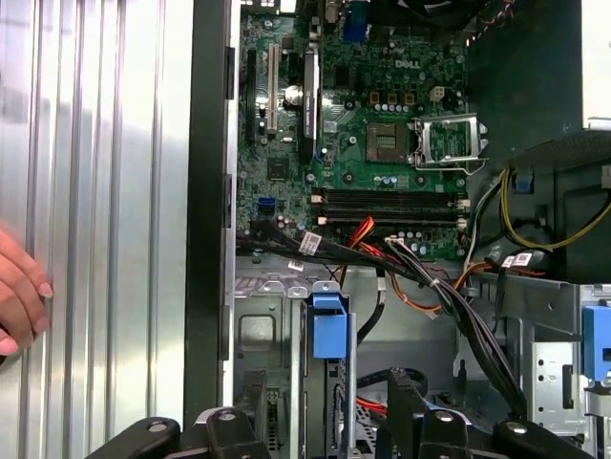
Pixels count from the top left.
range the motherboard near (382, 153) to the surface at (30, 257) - 35.7 cm
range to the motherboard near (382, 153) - 38.3 cm
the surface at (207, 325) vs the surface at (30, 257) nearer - the surface at (207, 325)
